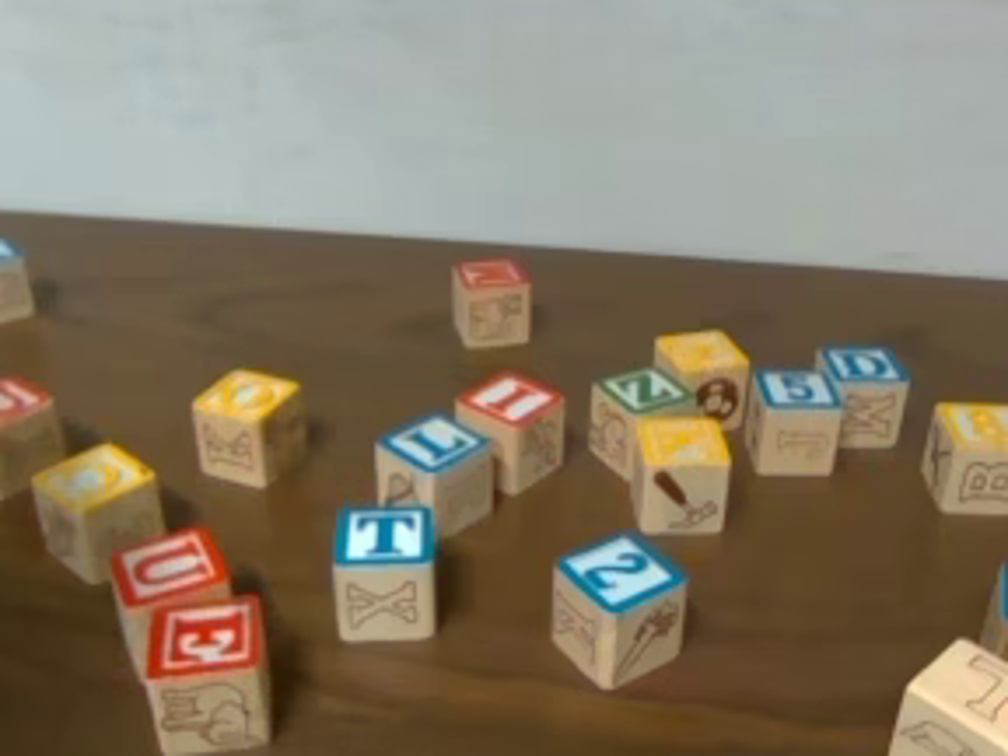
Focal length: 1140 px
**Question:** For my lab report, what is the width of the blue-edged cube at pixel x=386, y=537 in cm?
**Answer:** 3.0

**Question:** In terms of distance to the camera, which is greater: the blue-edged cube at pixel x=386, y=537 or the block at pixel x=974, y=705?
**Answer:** blue-edged cube

